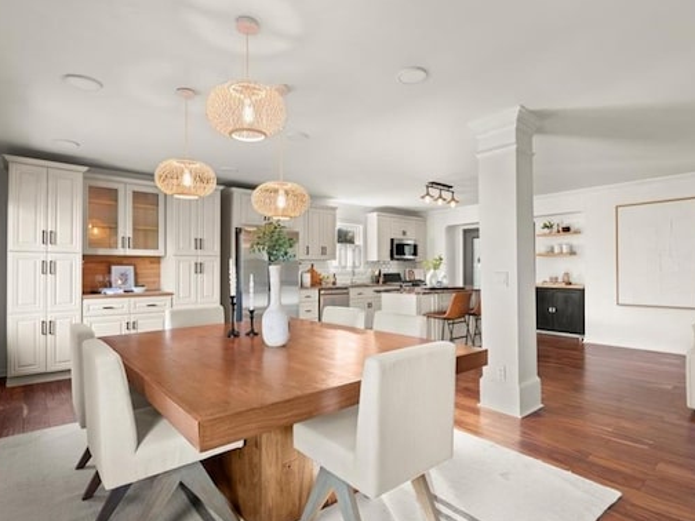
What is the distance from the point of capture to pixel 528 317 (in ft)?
10.9

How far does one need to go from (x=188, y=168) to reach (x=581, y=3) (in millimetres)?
2550

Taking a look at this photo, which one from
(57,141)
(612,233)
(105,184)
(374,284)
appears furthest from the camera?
(374,284)

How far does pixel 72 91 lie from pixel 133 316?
106 inches

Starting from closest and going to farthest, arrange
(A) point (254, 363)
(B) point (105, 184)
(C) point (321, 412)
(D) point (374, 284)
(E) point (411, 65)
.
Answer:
(C) point (321, 412), (A) point (254, 363), (E) point (411, 65), (B) point (105, 184), (D) point (374, 284)

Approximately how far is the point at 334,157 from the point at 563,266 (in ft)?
15.3

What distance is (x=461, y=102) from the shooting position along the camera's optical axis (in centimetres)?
302

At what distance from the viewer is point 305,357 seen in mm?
1982

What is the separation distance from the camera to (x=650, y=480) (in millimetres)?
2218

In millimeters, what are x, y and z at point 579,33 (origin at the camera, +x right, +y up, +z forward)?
(1215, 1183, 2131)

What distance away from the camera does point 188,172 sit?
301 cm

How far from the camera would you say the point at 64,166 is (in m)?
4.42

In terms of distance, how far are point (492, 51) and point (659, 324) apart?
201 inches

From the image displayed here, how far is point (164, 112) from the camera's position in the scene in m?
3.23

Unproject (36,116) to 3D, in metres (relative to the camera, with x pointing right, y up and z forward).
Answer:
(-2.47, 1.14, 3.37)

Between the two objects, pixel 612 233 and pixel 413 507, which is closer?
pixel 413 507

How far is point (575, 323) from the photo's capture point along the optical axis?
6.43 meters

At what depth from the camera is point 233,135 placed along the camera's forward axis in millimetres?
2215

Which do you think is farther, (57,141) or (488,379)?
(57,141)

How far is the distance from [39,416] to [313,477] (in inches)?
106

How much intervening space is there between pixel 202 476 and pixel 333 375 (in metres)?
0.74

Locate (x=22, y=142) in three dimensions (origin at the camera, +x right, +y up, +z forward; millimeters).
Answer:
(-3111, 1127, 4060)
